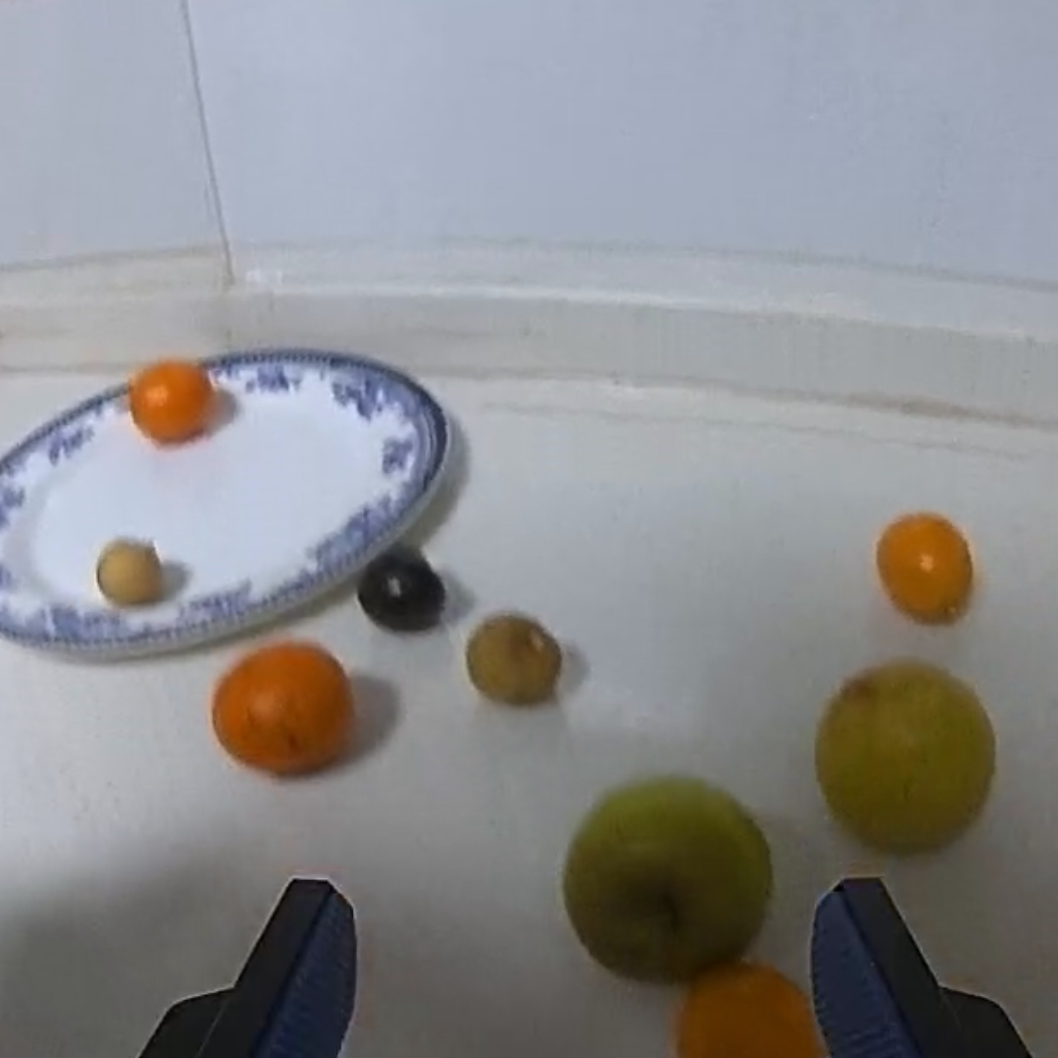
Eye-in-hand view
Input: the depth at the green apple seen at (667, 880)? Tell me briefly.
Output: The depth is 224 mm.
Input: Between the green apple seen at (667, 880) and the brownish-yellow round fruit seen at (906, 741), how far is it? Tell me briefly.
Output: It's about 72 mm.
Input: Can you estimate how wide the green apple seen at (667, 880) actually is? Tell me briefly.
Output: Probably around 48 mm.
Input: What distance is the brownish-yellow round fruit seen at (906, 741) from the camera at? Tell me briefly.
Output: The depth is 251 mm.
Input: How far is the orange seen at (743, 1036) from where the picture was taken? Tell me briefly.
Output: Approximately 208 mm.
